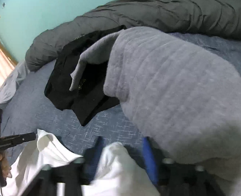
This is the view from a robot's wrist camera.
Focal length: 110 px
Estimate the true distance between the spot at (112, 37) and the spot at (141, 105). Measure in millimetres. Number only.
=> 145
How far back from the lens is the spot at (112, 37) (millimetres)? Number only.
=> 200
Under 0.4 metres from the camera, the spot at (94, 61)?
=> Yes.
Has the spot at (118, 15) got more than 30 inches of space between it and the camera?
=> No.
